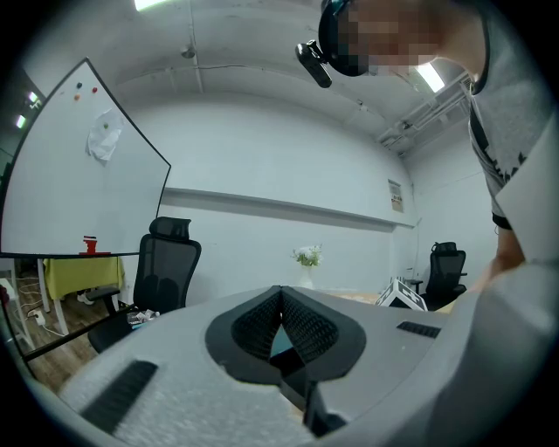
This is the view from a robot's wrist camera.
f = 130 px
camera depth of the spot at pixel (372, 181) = 1.74 metres.
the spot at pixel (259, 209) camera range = 1.40 metres.
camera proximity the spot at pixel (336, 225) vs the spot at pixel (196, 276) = The spot at pixel (196, 276).
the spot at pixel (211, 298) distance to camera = 1.15 metres.
